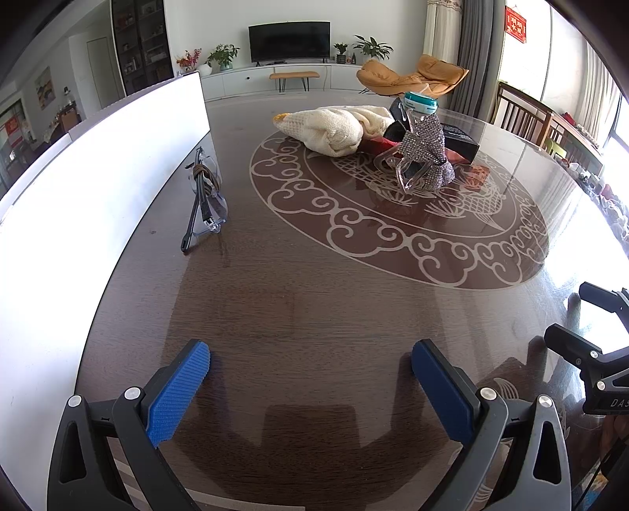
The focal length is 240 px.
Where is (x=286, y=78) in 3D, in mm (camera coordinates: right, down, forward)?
(-213, -1913, 1810)

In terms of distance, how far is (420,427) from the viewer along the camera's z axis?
9.1cm

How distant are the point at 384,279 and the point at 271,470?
0.398 ft

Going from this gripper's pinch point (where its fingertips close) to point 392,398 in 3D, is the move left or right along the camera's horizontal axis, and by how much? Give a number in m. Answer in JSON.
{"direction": "right", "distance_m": 0.041}

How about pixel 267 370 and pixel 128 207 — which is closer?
pixel 267 370

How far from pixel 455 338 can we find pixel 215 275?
0.493 ft

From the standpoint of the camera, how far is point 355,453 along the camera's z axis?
0.282ft

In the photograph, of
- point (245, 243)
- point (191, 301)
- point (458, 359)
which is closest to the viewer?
point (458, 359)

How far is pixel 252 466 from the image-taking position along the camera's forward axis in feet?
0.270

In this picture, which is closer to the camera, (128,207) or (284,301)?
(284,301)

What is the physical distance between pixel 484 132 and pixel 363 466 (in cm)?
62.3

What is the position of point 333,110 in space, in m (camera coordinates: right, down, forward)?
(0.026, -0.167, 0.209)

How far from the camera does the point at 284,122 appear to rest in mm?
235

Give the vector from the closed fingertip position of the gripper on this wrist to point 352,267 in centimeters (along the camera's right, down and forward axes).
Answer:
(2.7, -3.8, 1.7)

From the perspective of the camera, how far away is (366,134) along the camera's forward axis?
0.754 ft

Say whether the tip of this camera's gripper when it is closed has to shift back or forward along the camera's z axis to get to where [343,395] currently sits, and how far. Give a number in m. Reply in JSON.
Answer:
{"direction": "back", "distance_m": 0.027}

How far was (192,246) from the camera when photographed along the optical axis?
0.160 m

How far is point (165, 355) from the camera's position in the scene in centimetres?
11.3

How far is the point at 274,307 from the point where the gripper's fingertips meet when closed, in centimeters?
2.4

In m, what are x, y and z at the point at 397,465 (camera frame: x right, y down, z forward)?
(0.042, 0.090, 0.080)

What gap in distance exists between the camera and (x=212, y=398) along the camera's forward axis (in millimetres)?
101

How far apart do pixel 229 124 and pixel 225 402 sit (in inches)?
14.88

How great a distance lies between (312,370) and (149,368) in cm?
9.2

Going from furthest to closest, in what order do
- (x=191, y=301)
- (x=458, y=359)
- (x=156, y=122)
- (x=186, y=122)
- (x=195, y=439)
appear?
(x=186, y=122) > (x=156, y=122) > (x=191, y=301) > (x=458, y=359) > (x=195, y=439)

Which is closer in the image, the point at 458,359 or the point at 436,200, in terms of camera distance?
the point at 458,359

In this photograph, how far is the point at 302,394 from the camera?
104 mm
